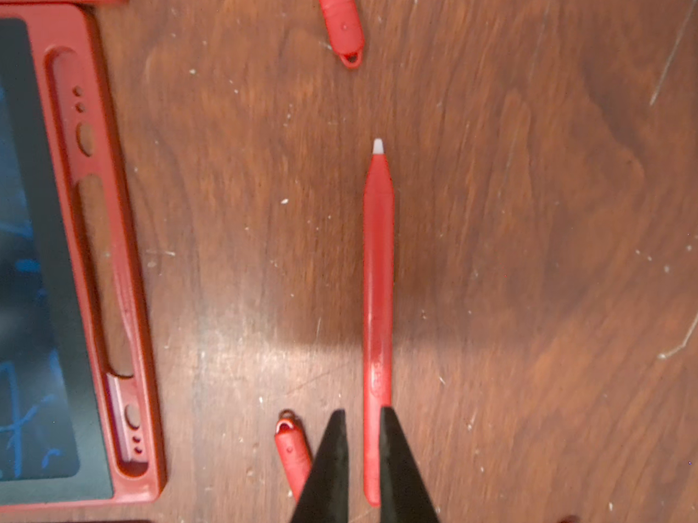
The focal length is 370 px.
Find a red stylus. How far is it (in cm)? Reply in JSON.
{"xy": [378, 201], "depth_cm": 10.4}
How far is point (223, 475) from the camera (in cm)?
12.6
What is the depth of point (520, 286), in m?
0.118
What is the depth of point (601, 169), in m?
0.112
